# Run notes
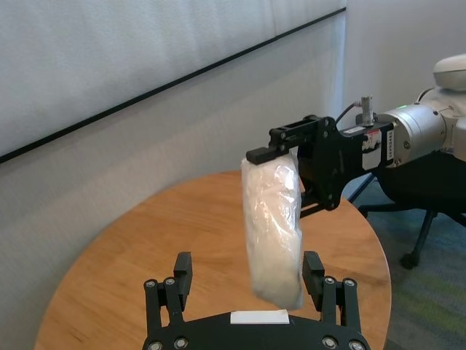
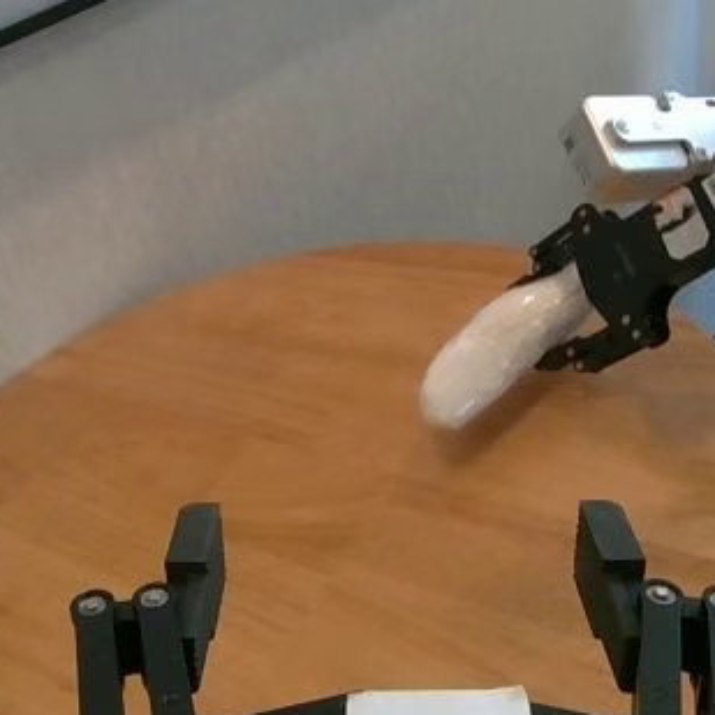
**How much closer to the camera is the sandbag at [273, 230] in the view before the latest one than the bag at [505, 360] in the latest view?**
322 mm

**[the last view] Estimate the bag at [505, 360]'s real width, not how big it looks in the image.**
43 mm

